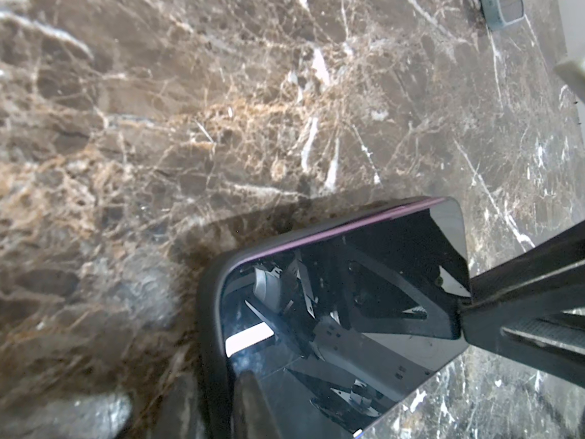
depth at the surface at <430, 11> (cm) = 24
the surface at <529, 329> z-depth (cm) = 20
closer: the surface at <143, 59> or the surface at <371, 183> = surface at <143, 59>
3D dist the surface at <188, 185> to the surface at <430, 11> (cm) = 22
